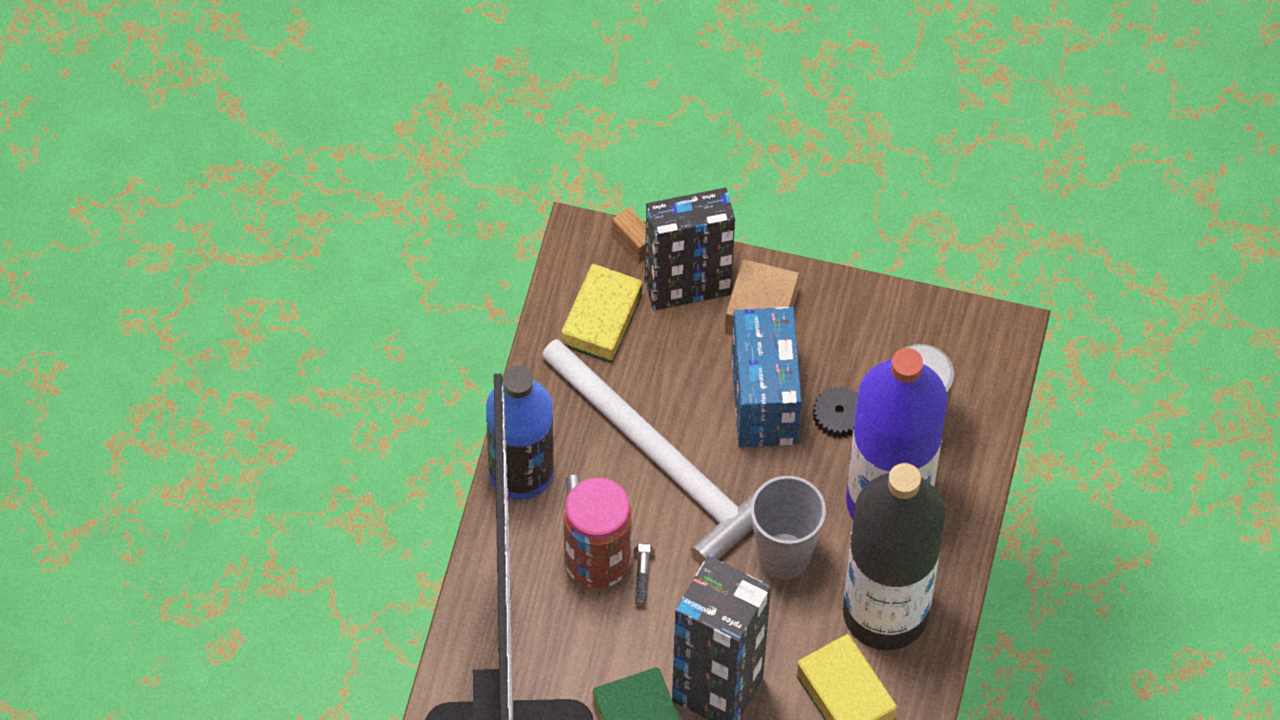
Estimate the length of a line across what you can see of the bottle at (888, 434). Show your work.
Real span ≈ 8.4 cm
Edges: (854, 430), (940, 440)
Apparent span = sqrt((940 - 854)^2 + (440 - 430)^2) = 87 px
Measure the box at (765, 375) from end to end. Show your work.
Real span ≈ 14.3 cm
Edges: (761, 308), (771, 445)
Apparent span = sqrt((771 - 761)^2 + (445 - 308)^2) = 137 px
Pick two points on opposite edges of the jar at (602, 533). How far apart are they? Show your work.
Real span ≈ 6.6 cm
Edges: (564, 533), (630, 533)
Apparent span = 630 - 564 = 66 px
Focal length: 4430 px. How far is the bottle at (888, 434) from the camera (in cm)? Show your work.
Distance from the camera = focal length * real span / apparent span = 4430 * 8.4 / 87 = 427.7 cm
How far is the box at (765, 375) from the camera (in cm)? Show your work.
Distance from the camera = focal length * real span / apparent span = 4430 * 14.3 / 137 = 462.4 cm
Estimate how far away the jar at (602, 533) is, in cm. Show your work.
Distance from the camera = focal length * real span / apparent span = 4430 * 6.6 / 66 = 443.0 cm
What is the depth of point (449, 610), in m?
4.489
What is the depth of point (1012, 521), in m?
5.281
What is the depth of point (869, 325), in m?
4.643
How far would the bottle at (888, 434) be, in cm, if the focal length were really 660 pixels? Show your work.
Distance from the camera = focal length * real span / apparent span = 660 * 8.4 / 87 = 63.7 cm
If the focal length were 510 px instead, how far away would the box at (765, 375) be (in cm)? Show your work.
Distance from the camera = focal length * real span / apparent span = 510 * 14.3 / 137 = 53.2 cm
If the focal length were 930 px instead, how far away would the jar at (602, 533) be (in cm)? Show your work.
Distance from the camera = focal length * real span / apparent span = 930 * 6.6 / 66 = 93.0 cm
